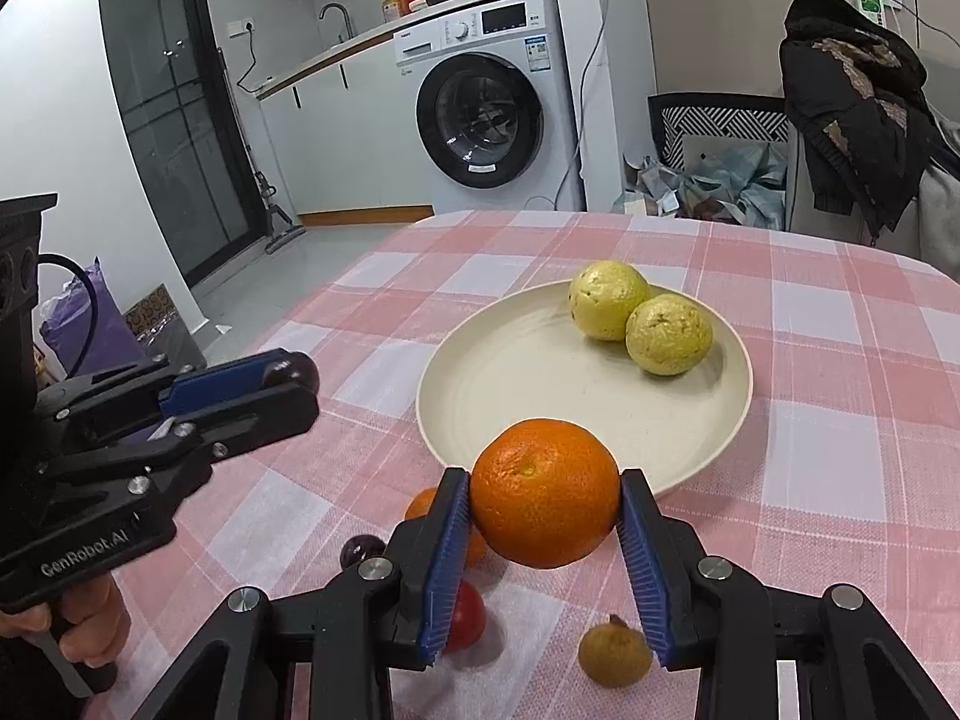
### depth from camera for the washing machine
about 119.6 cm

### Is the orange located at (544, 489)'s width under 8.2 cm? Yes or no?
yes

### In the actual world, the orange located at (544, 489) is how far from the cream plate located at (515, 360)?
about 21.3 cm

